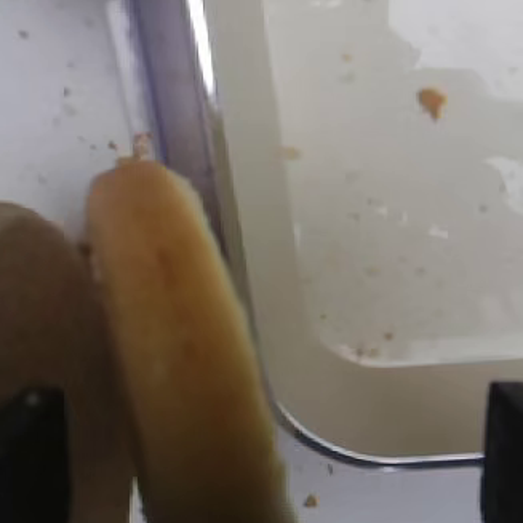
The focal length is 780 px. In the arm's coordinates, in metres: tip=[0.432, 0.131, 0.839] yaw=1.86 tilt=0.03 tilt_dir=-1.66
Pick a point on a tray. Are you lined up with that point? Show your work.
Tray: at (287, 314)
Going straight down, the gripper lands at: (277, 441)
Error right in the picture ≈ 0.002 m
Error up in the picture ≈ -0.005 m (measured in the arm's xy plane; from this camera angle, the point appears above the landing spot)
Picture right, in the arm's axes = (cos(yaw), sin(yaw)) = (cos(1.86), sin(1.86)) = (-0.285, 0.958)
Picture up, in the arm's axes = (-sin(yaw), cos(yaw)) = (-0.958, -0.285)
Move = error right × picture right + error up × picture up = 0.002 × (-0.285, 0.958) + (-0.005) × (-0.958, -0.285) = (0.004, 0.003) m
Goal = tip + move = (0.432, 0.131) + (0.004, 0.003) = (0.436, 0.134) m
Distance to move = √(0.004² + 0.003²) = 0.005 m
Lined up (within 0.02 m)? 0.005 < 0.02, so yes
